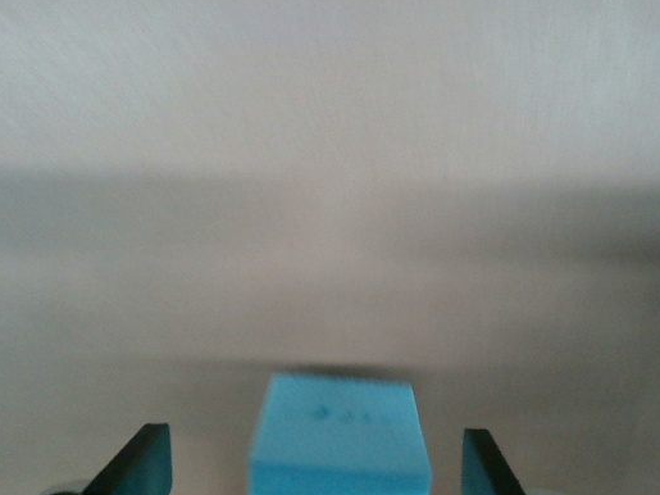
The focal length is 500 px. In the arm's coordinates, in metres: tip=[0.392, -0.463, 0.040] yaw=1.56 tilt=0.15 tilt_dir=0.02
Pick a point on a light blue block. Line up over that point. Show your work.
Light blue block: at (338, 471)
Going straight down, the gripper lands at: (317, 450)
Error right in the picture ≈ 0.007 m
Error up in the picture ≈ -0.003 m
Picture right, in the arm's axes = (cos(yaw), sin(yaw)) = (cos(1.56), sin(1.56)) = (0.011, 1.000)
Picture up, in the arm's axes = (-sin(yaw), cos(yaw)) = (-1.000, 0.011)
Move = error right × picture right + error up × picture up = 0.007 × (0.011, 1.000) + (-0.003) × (-1.000, 0.011) = (0.003, 0.007) m
New position = tip + move = (0.392, -0.463) + (0.003, 0.007) = (0.395, -0.456) m
Distance to move = √(0.003² + 0.007²) = 0.008 m
Lined up before the move (within 0.02 m)? 0.008 < 0.02, so yes
